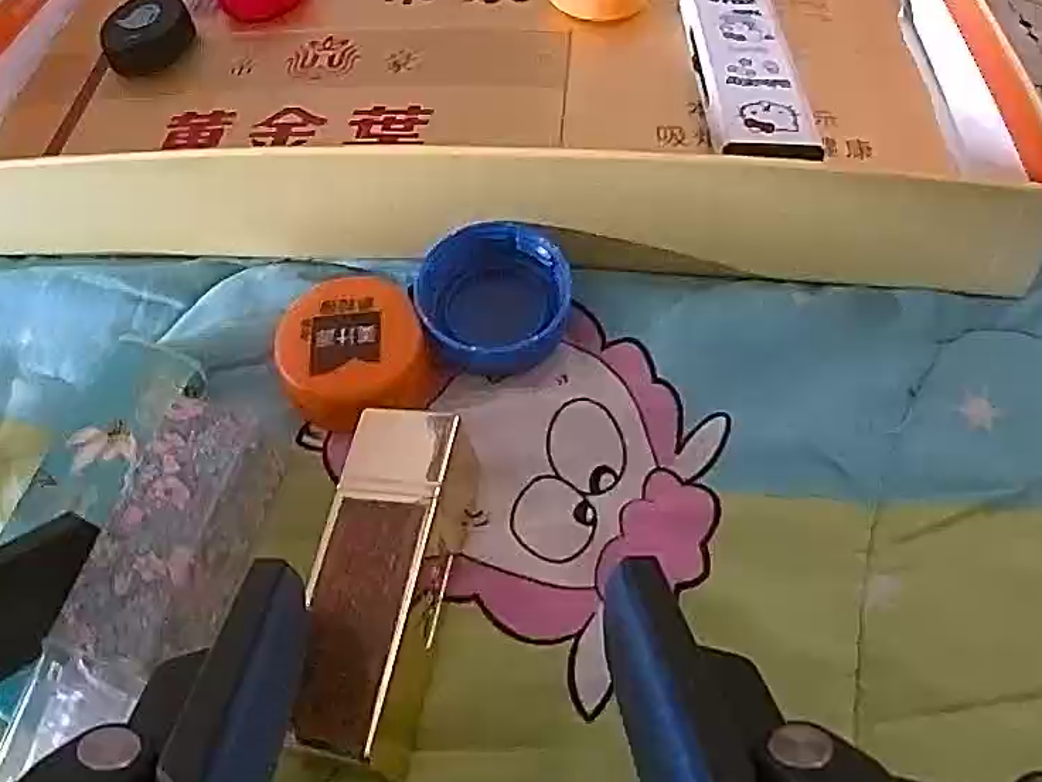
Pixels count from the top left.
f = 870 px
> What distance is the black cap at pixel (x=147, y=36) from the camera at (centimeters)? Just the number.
24
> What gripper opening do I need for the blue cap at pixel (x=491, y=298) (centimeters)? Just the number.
3
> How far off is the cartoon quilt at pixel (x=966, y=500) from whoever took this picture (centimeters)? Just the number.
14
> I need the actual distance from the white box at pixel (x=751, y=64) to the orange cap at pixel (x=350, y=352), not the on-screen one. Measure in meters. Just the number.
0.13
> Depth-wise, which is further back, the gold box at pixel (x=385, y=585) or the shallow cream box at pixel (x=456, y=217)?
shallow cream box
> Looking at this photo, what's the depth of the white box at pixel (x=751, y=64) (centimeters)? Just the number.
20
